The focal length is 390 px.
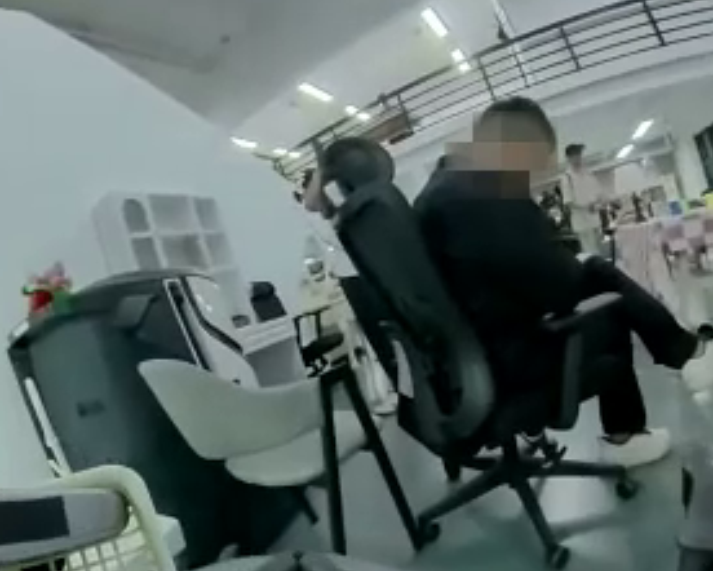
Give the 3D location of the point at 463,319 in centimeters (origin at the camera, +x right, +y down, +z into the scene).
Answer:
(23.4, 6.9, 84.7)

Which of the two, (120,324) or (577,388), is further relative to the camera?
(120,324)

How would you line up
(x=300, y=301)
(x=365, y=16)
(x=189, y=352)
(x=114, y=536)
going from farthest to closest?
1. (x=365, y=16)
2. (x=300, y=301)
3. (x=189, y=352)
4. (x=114, y=536)

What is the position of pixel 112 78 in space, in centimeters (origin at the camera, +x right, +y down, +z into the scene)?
(-193.1, -180.9, 277.4)

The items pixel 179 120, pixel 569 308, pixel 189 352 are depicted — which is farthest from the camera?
pixel 179 120

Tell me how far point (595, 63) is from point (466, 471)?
5601 millimetres

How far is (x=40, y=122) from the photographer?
2.087m

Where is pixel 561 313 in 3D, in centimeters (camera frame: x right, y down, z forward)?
(45.6, 5.0, 83.5)

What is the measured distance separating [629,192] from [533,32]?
416.8 cm

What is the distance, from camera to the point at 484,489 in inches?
42.11

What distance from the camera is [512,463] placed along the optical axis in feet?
3.529

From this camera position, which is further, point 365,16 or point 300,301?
point 365,16

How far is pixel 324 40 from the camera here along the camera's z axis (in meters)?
5.817

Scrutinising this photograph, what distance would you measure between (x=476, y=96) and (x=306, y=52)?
267.8 centimetres

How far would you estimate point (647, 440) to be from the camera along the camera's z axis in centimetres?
111.2

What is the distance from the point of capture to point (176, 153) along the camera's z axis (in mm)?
3162

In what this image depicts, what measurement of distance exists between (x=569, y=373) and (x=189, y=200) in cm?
287.2

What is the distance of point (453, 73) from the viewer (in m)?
5.681

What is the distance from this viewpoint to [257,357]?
2610 mm

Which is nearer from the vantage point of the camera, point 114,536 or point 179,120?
point 114,536

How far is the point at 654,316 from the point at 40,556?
1.422 meters

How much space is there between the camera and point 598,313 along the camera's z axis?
0.834m

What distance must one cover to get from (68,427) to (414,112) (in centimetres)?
616.9
